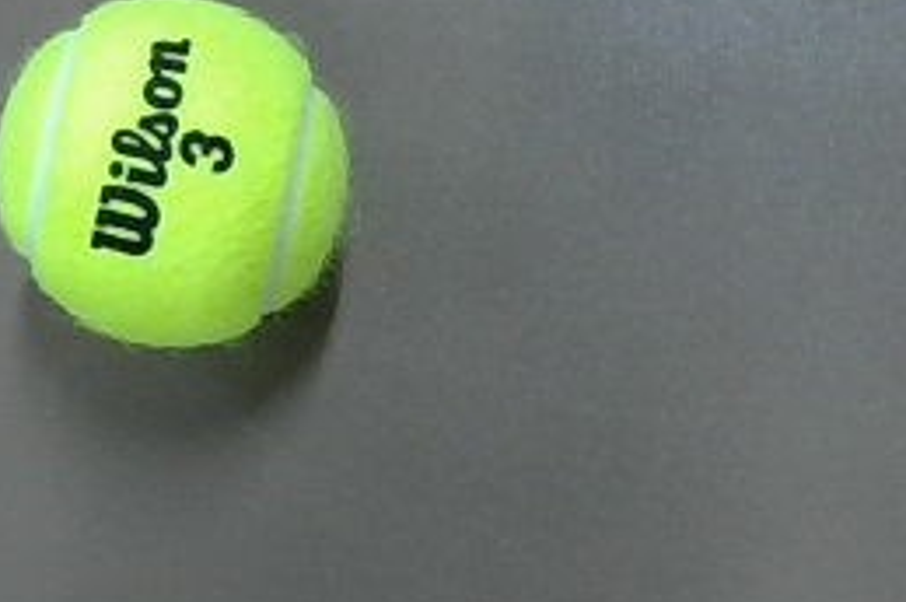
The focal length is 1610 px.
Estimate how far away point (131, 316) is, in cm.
30.7
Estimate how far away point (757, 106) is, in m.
0.347
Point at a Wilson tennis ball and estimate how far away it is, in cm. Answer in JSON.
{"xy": [173, 152], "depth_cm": 29.2}
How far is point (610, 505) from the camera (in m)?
0.342
